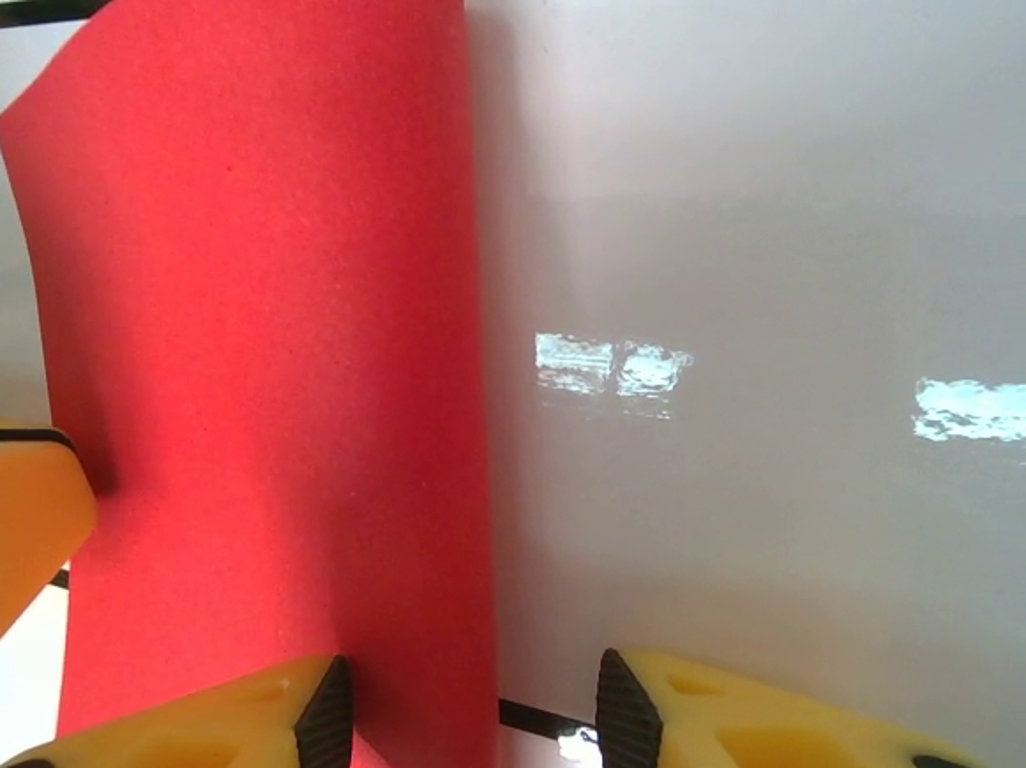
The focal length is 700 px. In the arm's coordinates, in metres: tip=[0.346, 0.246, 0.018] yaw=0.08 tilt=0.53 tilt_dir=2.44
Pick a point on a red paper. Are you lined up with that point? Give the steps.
Red paper: pixel (242, 172)
Where the gripper would land: (481, 681)
Offset right in the picture ≈ -0.035 m
Offset up in the picture ≈ 0.071 m
Picture right, in the arm's axes = (cos(yaw), sin(yaw)) = (cos(0.08), sin(0.08)) = (0.997, 0.080)
Picture up, in the arm's axes = (-sin(yaw), cos(yaw)) = (-0.080, 0.997)
Move = offset right · picture right + offset up · picture up = -0.035 · (0.997, 0.080) + 0.071 · (-0.080, 0.997) = (-0.041, 0.068) m
Goal = tip + move = (0.346, 0.246) + (-0.041, 0.068) = (0.305, 0.314) m
Length of the move = √((-0.041)² + 0.068²) = 0.079 m
Lined up (within 0.02 m)? 0.079 ≥ 0.02, so no
